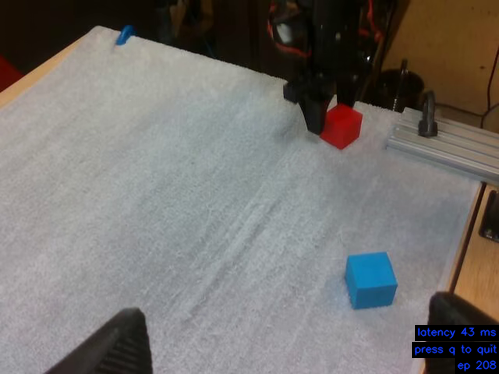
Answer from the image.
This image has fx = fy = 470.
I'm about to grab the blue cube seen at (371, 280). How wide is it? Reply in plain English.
Somewhere near 0.047 m.
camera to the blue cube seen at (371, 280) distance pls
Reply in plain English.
I'd say 0.423 m.
